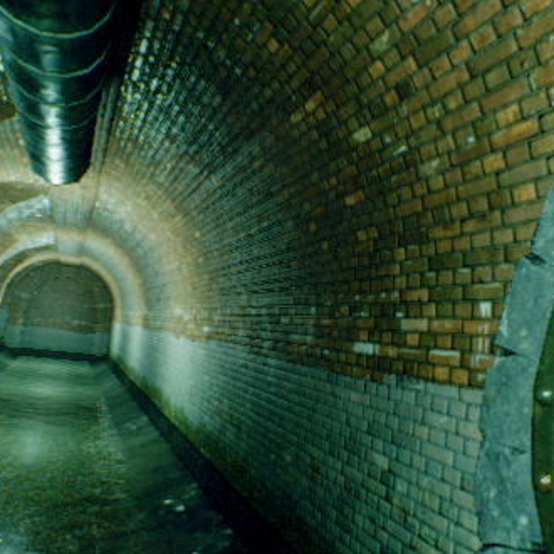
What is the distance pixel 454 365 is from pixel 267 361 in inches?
121

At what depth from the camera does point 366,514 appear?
141 inches

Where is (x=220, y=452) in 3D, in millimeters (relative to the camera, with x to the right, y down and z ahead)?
(-712, 2309, 6949)

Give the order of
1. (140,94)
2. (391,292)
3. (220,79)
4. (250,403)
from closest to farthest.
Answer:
(391,292), (220,79), (140,94), (250,403)

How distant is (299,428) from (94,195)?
7281mm

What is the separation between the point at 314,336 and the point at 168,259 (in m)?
6.78

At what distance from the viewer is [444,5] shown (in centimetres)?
259

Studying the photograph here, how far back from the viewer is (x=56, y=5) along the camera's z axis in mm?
2612

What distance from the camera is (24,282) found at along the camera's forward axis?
2630 centimetres

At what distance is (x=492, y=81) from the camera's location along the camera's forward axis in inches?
100.0

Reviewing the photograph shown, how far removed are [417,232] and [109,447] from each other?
27.4 ft

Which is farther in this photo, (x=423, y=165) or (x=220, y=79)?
(x=220, y=79)

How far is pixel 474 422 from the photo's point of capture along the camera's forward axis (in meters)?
2.75

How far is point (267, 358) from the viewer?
5815 millimetres

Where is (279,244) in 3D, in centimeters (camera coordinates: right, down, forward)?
(5, -32, 552)

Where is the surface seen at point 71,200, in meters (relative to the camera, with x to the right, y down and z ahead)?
(-4.08, -1.49, 11.20)

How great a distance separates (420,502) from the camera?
3.06 m

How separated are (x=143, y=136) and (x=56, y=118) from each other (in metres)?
2.83

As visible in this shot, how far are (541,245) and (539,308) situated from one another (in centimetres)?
25

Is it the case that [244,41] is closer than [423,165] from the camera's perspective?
No

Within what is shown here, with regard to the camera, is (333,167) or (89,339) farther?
(89,339)

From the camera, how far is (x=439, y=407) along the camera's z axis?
9.96ft

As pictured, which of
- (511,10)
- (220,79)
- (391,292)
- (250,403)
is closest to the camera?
(511,10)
